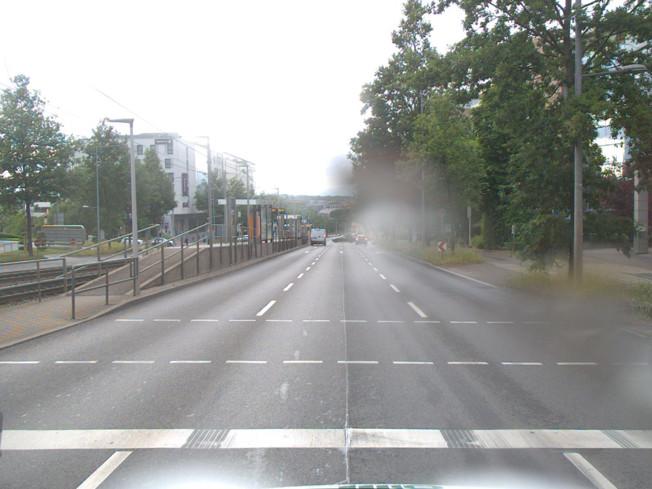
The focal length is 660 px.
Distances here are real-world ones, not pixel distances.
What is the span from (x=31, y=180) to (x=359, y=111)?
26540 mm

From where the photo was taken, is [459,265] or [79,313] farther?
[459,265]

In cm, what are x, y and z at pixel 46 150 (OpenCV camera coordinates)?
(-2175, -699, 5225)

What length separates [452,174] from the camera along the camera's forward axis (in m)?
36.9

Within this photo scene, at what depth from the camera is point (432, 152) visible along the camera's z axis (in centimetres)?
3654

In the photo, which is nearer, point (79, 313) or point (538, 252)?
point (79, 313)

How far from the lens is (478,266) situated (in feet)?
111

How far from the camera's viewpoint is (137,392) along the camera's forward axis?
6683 mm

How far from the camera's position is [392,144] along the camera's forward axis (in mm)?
49370

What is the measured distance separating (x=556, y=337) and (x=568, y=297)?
4.84 metres

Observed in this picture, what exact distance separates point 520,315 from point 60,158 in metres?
50.4

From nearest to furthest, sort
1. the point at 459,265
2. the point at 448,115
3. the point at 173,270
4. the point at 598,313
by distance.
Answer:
the point at 598,313 < the point at 173,270 < the point at 459,265 < the point at 448,115

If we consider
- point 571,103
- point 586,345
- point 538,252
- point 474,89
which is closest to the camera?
point 586,345

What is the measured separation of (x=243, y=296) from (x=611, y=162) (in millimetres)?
12901

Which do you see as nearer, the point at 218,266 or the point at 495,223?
the point at 218,266

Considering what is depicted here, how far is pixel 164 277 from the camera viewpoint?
64.1ft

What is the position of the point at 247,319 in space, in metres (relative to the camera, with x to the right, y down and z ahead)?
(-1.48, 1.35, 12.53)

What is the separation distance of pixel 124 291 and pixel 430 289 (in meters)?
8.72

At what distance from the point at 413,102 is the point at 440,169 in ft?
37.3

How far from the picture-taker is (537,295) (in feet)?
54.2

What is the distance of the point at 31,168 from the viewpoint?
189ft

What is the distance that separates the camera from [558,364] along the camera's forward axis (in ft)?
26.5

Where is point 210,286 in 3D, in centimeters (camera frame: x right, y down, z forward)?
(-358, 123, 2053)
